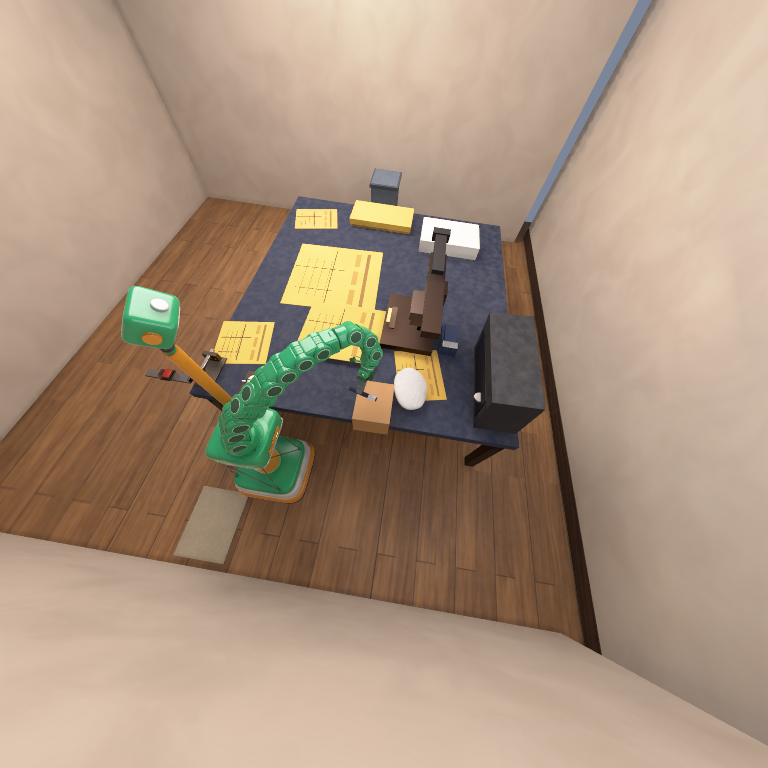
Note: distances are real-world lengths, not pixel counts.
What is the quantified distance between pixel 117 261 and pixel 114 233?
0.259 metres

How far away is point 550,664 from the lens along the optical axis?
1.204 metres

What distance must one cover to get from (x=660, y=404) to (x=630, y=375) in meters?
0.278

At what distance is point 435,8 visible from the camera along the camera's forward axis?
7.083ft

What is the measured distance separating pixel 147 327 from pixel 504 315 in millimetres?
1622

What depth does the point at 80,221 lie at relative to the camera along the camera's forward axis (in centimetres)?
239.1

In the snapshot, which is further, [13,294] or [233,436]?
[13,294]

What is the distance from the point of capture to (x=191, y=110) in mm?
2967

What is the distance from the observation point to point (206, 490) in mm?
2025

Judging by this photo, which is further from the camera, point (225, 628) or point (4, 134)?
point (4, 134)

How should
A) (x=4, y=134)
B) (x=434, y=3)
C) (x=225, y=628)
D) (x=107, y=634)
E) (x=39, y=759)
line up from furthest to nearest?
(x=434, y=3)
(x=4, y=134)
(x=225, y=628)
(x=107, y=634)
(x=39, y=759)

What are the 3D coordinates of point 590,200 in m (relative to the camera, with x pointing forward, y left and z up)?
(2.419, -1.852, 1.646)

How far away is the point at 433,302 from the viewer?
4.826 ft

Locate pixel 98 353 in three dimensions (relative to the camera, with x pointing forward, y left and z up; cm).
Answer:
(252.9, 267.7, 28.6)

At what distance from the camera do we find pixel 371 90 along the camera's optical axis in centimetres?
261.8

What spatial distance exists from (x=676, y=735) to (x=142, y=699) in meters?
1.491

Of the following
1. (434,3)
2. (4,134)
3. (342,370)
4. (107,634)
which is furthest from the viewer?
(434,3)

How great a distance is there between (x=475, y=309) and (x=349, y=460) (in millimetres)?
1559

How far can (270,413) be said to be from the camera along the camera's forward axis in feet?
4.739

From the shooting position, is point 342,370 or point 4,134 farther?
point 4,134

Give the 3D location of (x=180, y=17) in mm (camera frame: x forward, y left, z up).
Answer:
(2401, 1812, 3263)

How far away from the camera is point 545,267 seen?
3.022m

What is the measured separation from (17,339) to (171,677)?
116.03 inches
